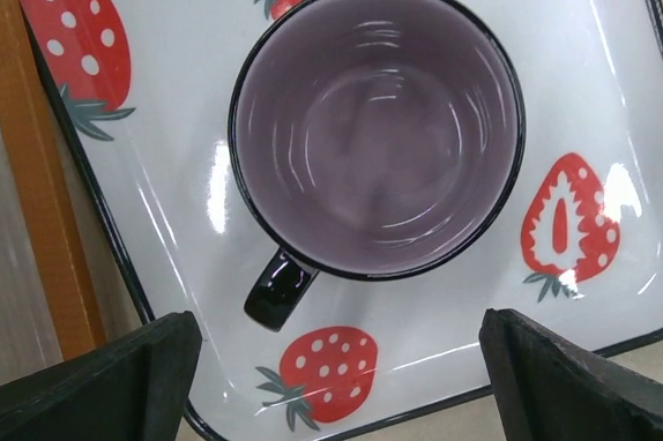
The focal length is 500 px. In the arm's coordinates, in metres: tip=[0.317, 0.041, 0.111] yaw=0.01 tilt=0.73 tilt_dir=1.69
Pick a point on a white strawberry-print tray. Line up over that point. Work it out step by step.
White strawberry-print tray: at (597, 253)
Spot straight below the gripper: (371, 272)
Gap right in the image ≈ 0.106 m
Gap up in the image ≈ 0.011 m
Image right, in the arm's axes = (cos(yaw), sin(yaw)) = (cos(0.01), sin(0.01)) = (1.000, 0.010)
Image up, in the arm's axes = (-sin(yaw), cos(yaw)) = (-0.010, 1.000)
Move = gap right × image right + gap up × image up = 0.106 × (1.000, 0.010) + 0.011 × (-0.010, 1.000) = (0.106, 0.012) m
New position = tip + move = (0.317, 0.041) + (0.106, 0.012) = (0.423, 0.053) m
Distance to move = √(0.106² + 0.012²) = 0.107 m
Already lined up (within 0.02 m)? 0.107 ≥ 0.02, so no
